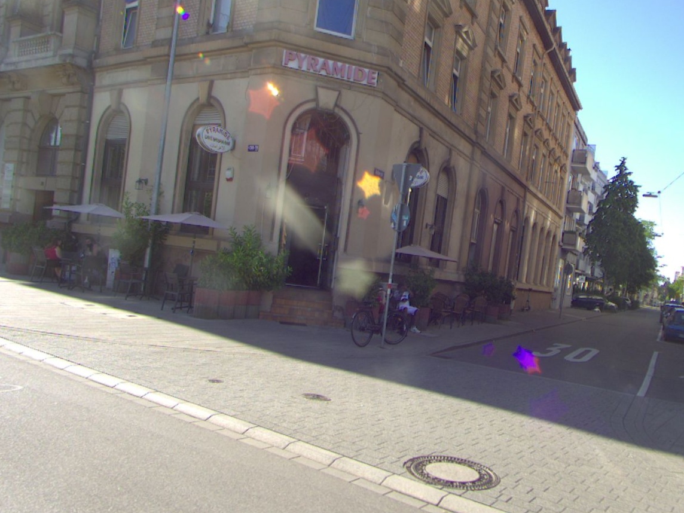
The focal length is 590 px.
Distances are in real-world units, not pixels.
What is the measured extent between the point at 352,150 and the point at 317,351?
5.77 metres

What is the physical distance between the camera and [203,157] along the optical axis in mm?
16244

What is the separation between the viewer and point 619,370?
42.5 ft

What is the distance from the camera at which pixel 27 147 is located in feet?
71.3

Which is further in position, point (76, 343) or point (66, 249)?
point (66, 249)

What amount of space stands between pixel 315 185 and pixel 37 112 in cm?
1064

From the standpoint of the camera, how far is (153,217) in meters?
16.1

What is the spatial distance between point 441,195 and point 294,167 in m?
5.57

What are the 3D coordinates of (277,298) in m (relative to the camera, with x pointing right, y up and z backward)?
(-1.48, -0.99, -14.43)

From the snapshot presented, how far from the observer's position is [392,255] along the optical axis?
645 inches

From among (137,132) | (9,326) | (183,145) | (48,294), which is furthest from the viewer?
(137,132)

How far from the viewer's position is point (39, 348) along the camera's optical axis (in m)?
8.19

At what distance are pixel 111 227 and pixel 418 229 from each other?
8.96 metres

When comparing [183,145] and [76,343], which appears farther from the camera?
[183,145]

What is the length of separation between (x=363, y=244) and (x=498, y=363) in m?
4.52

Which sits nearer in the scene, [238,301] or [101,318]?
[101,318]

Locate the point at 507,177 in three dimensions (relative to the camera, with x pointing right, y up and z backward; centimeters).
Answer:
(732, 338, -2549)

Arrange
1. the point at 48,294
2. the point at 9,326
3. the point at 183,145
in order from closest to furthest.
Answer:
1. the point at 9,326
2. the point at 48,294
3. the point at 183,145

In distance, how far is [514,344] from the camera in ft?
54.6

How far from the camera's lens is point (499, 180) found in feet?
79.8

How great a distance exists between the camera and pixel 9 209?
71.5 ft

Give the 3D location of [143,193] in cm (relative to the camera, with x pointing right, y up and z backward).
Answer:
(-535, 165, -1721)

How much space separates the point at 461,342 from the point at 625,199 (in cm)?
4871
